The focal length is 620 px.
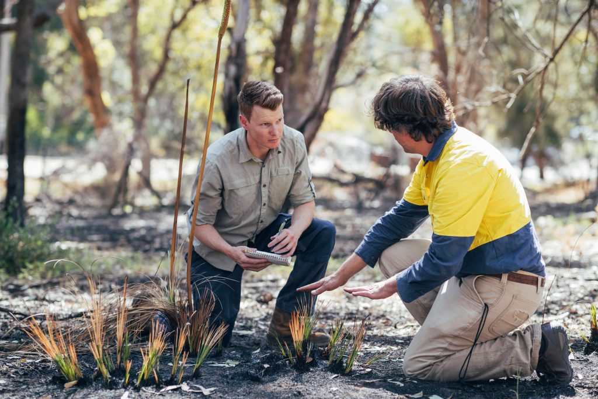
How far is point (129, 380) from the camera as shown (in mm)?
2783

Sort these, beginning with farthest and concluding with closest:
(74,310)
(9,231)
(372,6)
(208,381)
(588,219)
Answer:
(588,219) > (372,6) > (9,231) > (74,310) > (208,381)

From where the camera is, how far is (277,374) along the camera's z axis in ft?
9.91

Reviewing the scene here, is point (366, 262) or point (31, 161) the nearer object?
point (366, 262)

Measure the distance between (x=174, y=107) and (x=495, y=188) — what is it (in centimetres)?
2552

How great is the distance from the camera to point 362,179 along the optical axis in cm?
1190

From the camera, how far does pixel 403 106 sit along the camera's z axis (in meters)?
2.88

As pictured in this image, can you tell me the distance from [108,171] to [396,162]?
5.70m

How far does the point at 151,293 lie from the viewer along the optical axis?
3.64 m

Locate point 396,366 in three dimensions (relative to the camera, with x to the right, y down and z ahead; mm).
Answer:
(521, 890, 3291)

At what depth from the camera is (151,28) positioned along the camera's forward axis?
18719 millimetres

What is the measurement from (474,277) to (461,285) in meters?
0.09

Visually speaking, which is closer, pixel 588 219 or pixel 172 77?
pixel 588 219

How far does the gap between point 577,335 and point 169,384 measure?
2.52 m

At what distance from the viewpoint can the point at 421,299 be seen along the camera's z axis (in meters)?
3.36

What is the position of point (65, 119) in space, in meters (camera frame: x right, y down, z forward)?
(-12.94, -4.43, 34.16)

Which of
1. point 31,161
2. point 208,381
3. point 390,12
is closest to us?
point 208,381

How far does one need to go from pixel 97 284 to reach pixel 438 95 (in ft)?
12.6

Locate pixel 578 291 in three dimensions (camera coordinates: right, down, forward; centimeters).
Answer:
(223, 73, 492)

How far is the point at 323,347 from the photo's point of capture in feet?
11.9

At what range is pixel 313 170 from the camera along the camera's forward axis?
664 inches

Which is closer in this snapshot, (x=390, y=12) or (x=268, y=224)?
(x=268, y=224)

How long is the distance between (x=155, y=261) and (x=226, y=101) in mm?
1942
